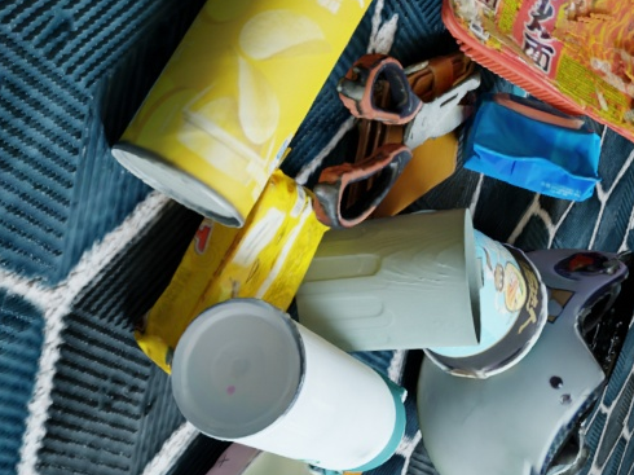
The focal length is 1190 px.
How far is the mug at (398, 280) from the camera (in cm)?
74.2
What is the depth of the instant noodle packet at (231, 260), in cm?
64.1
